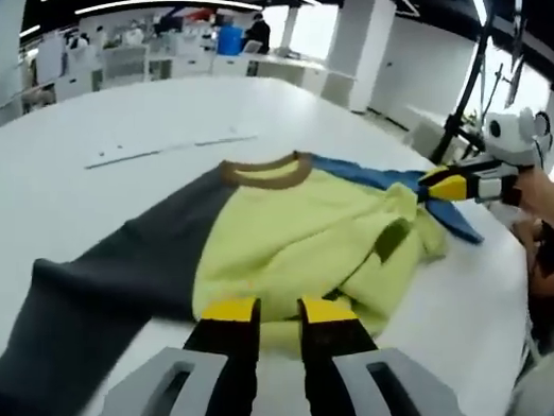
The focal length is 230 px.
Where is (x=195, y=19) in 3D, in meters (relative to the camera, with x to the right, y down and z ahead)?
(-2.067, -4.727, 3.919)

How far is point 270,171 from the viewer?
0.975 ft

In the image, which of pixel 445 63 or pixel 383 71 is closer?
pixel 445 63

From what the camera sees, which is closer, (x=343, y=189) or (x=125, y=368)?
(x=125, y=368)

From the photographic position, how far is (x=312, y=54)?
4.353 meters

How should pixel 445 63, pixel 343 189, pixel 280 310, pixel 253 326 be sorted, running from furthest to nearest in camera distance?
pixel 445 63 → pixel 343 189 → pixel 280 310 → pixel 253 326

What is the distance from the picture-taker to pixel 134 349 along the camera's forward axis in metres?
0.109

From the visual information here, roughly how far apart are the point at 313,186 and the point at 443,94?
4.680 m

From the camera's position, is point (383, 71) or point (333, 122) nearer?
point (333, 122)

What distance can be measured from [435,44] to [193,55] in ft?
14.405

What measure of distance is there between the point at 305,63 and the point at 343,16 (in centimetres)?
170.2

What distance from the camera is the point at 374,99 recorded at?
4275 millimetres

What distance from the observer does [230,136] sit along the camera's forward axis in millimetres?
366

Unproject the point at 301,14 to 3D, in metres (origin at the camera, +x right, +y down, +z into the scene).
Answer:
(0.625, -4.914, 4.138)

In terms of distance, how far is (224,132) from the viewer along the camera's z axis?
14.74 inches

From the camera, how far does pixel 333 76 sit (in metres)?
3.663

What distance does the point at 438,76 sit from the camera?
2954 millimetres

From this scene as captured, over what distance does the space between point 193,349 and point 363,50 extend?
4409 mm

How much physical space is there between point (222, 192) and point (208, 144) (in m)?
0.127

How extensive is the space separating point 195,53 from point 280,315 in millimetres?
2336

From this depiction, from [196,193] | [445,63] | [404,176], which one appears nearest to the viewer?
[196,193]

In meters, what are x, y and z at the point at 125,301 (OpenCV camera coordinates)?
(-0.109, 0.068, 0.126)

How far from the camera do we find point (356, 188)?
0.992ft
